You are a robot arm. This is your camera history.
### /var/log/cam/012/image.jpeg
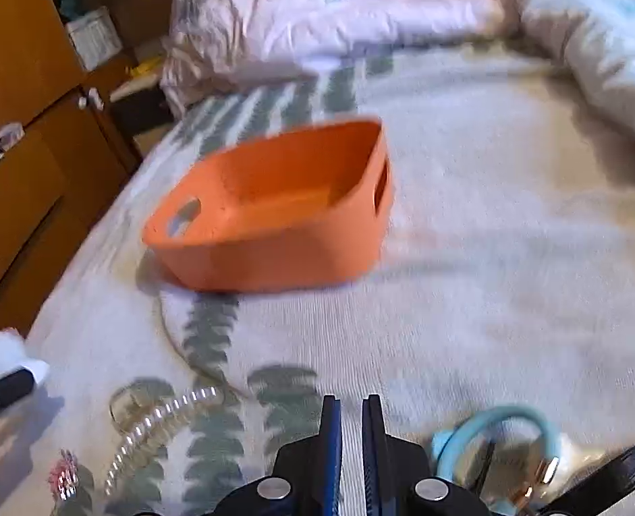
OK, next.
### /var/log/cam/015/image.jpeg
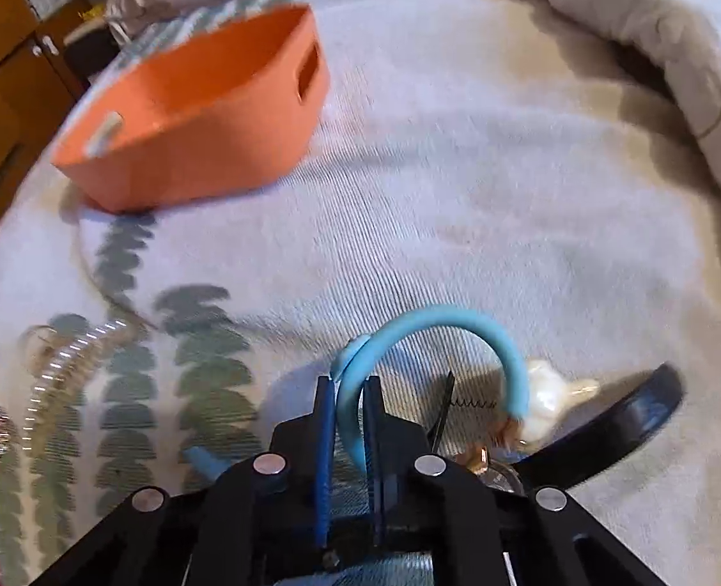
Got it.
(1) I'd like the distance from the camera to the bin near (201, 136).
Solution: 17.8 cm
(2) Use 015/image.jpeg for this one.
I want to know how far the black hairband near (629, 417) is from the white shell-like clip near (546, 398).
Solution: 3.1 cm
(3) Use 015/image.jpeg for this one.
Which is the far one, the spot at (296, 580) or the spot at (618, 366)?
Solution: the spot at (618, 366)
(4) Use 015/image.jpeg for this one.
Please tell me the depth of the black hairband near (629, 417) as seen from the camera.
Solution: 10.2 cm
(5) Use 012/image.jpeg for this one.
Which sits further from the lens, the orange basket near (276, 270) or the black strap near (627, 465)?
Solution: the orange basket
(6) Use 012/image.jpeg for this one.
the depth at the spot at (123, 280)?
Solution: 38.9 cm
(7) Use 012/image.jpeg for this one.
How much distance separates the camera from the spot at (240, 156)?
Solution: 39.6 cm
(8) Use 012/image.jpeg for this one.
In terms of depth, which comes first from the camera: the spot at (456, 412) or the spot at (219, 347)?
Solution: the spot at (456, 412)
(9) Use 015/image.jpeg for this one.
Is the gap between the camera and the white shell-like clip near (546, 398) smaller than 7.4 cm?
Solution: nope
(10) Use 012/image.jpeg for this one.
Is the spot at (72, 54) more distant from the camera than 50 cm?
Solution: yep
